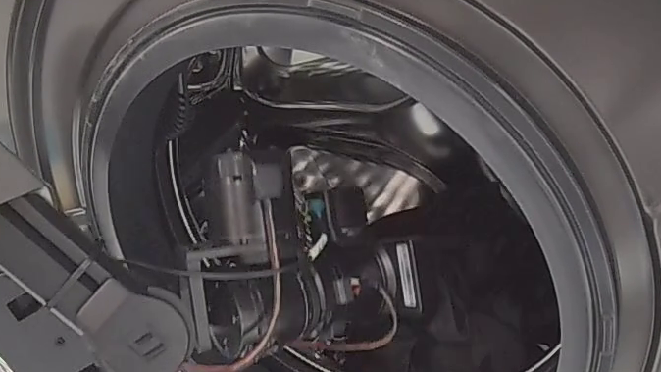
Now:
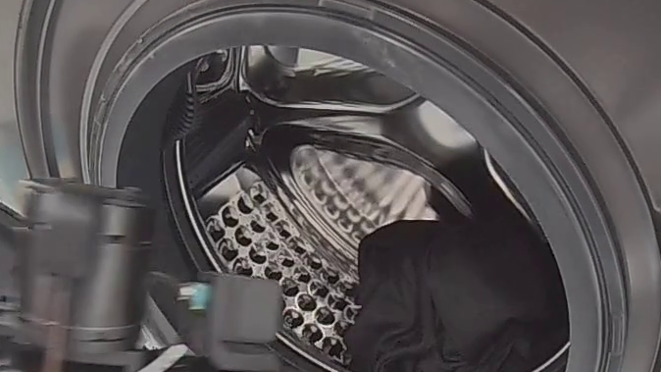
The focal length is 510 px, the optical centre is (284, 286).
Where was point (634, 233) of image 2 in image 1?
[624, 233]
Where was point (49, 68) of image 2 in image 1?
[41, 69]
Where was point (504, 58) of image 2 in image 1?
[494, 58]
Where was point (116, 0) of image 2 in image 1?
[107, 1]
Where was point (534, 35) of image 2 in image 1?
[525, 36]
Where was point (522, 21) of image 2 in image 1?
[512, 21]
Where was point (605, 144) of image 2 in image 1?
[596, 144]
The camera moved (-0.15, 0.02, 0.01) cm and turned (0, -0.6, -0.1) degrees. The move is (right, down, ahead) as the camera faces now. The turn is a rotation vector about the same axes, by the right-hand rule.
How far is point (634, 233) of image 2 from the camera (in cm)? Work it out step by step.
In image 1: (624, 233)
Lens distortion: too large to triangulate
Estimated depth ≈ 15.9 cm
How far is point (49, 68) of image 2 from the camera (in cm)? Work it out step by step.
In image 1: (41, 69)
Lens distortion: too large to triangulate
Estimated depth ≈ 26.9 cm
